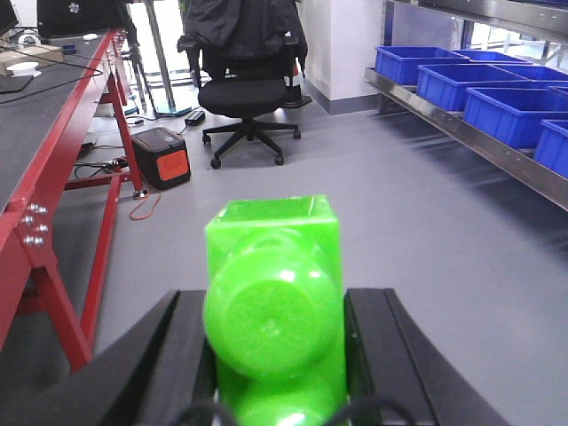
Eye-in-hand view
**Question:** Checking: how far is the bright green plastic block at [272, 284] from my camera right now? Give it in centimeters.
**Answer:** ~8.4 cm

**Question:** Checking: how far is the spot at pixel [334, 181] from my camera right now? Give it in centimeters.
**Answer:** ~239.7 cm

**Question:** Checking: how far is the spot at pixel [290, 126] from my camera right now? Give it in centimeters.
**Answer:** ~285.0 cm

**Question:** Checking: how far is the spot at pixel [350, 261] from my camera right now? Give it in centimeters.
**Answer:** ~182.4 cm

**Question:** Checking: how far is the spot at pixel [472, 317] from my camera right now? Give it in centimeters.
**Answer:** ~154.3 cm

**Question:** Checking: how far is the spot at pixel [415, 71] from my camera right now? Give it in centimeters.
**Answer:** ~257.9 cm

